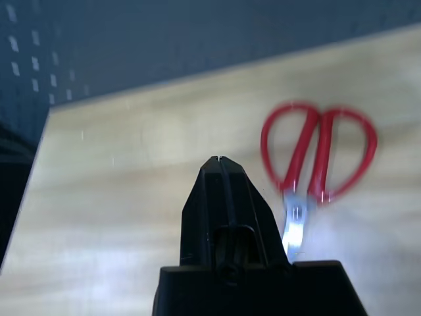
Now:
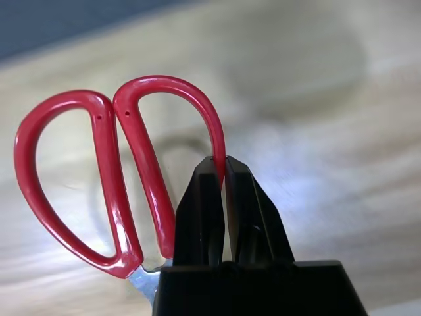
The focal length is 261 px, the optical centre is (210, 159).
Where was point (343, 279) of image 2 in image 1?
on the gripper
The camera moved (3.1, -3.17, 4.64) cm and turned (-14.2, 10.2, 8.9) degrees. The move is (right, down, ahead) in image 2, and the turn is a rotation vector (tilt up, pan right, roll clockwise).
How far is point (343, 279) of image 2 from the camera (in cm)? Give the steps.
Match in image 1: it moves with the camera, so can't triangulate
Depth by eye: about 6.2 cm
